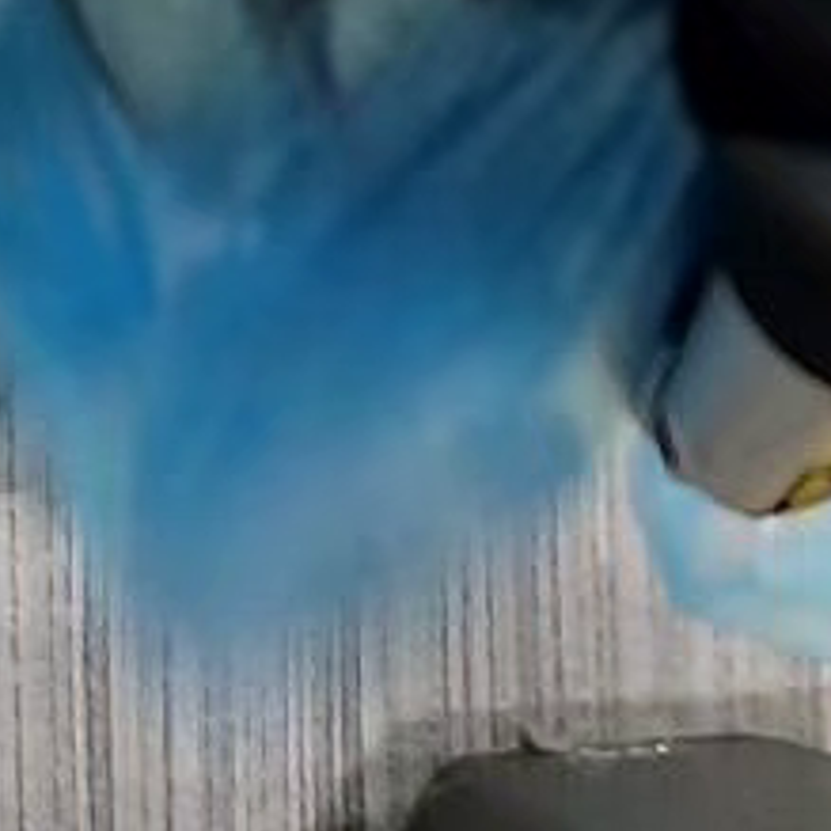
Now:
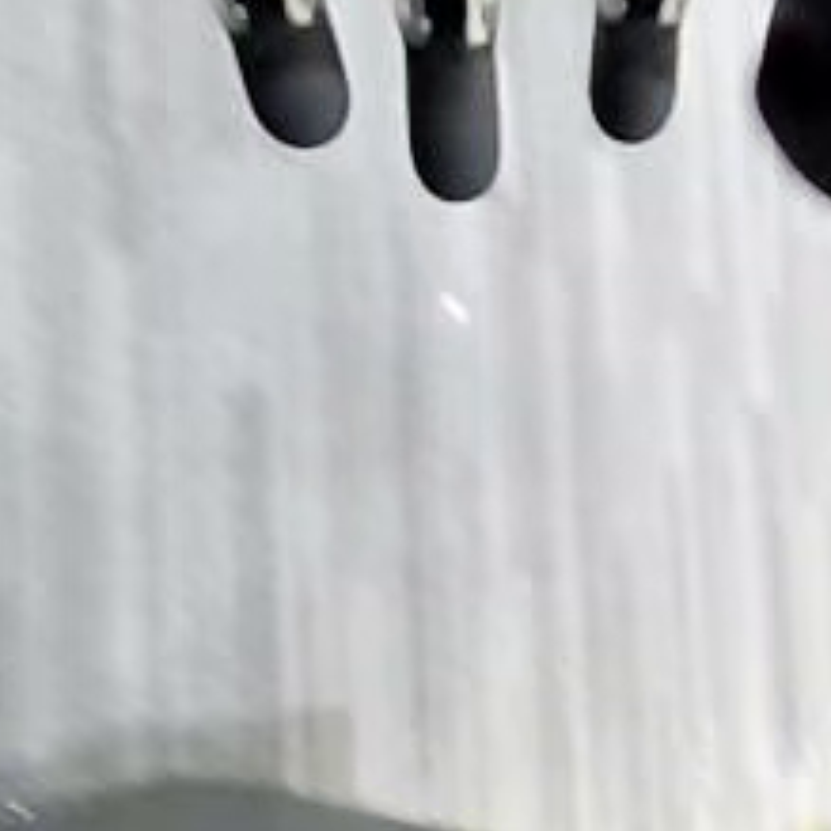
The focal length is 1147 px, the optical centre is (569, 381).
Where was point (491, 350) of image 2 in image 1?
out of view
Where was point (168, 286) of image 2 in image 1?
hidden
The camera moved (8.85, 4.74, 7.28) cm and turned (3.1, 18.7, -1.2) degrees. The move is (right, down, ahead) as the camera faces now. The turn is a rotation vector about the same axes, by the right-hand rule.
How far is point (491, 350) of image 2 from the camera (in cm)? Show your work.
Same point in image 1: out of view, so can't triangulate
Estimated depth ≈ 82.6 cm
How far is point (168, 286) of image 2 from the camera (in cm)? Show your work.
Same point in image 1: hidden, so can't triangulate
Estimated depth ≈ 65.0 cm
